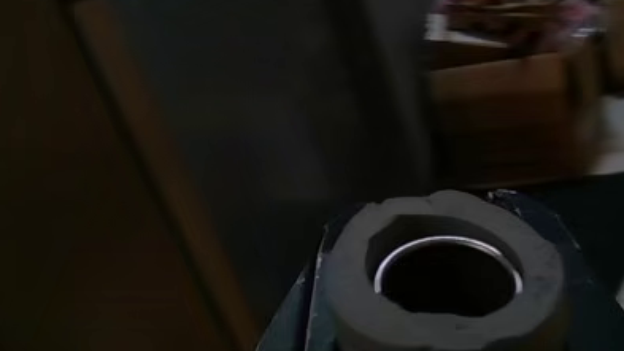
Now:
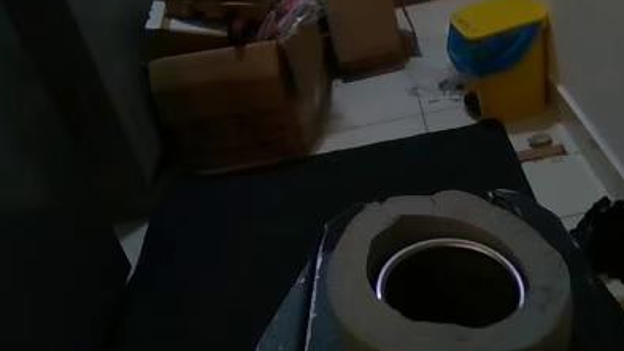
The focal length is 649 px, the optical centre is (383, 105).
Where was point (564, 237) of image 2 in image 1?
on the gripper
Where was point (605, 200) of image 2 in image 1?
out of view
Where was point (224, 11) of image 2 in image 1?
[505, 23]
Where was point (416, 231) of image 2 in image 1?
on the gripper
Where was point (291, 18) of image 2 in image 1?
[574, 29]
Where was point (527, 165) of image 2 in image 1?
out of view
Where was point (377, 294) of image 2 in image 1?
on the gripper
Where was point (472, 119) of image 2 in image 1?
out of view
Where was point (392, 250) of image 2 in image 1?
on the gripper
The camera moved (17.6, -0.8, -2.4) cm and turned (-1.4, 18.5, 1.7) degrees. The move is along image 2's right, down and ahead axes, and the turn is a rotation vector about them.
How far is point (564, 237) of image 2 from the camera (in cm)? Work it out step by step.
In image 1: it moves with the camera, so can't triangulate
Depth by eye ≈ 7.8 cm
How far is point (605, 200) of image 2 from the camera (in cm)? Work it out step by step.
In image 1: out of view, so can't triangulate
Depth by eye ≈ 114.3 cm
